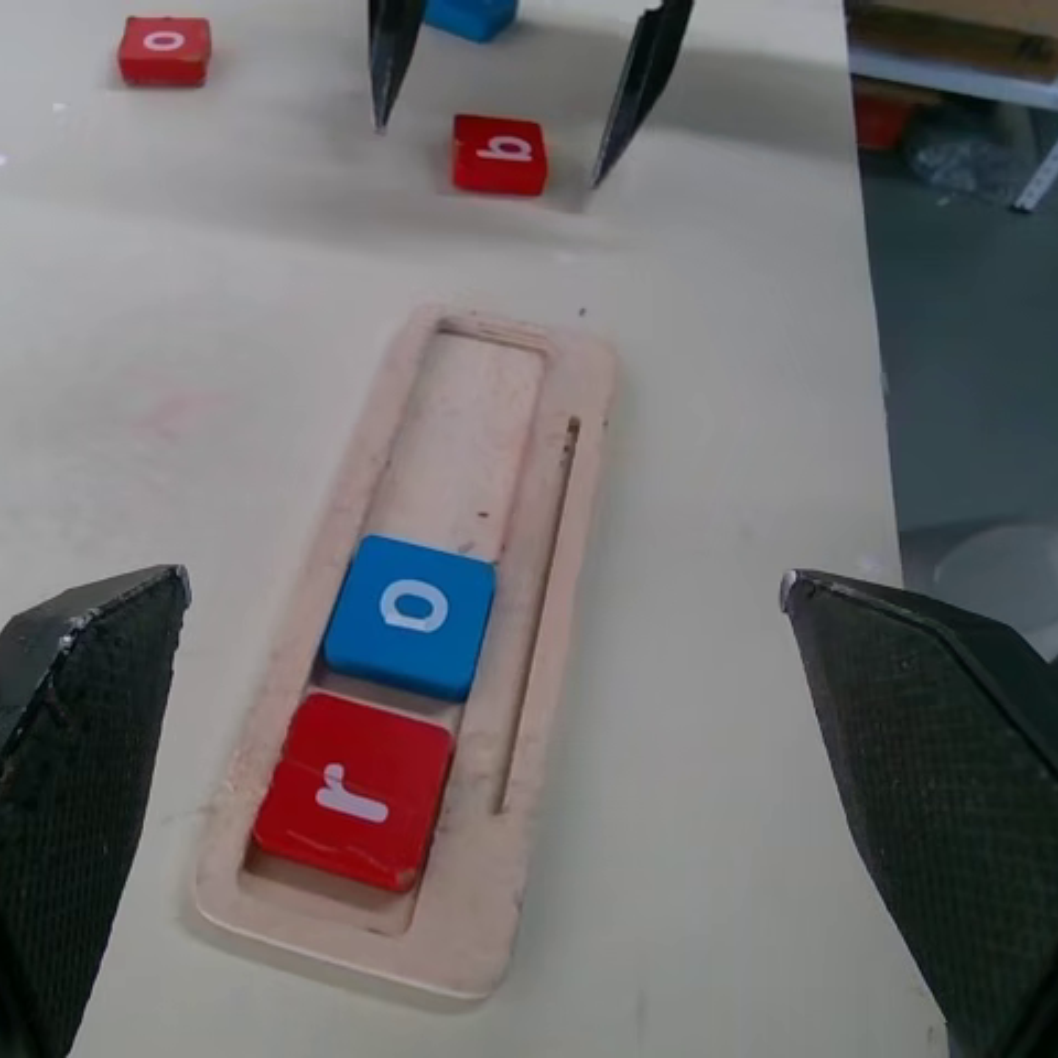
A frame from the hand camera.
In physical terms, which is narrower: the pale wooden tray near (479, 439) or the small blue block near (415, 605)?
small blue block
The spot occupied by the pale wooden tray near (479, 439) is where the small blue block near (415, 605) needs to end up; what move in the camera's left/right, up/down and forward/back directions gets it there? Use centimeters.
1.6 right, 3.8 up, 3.2 forward
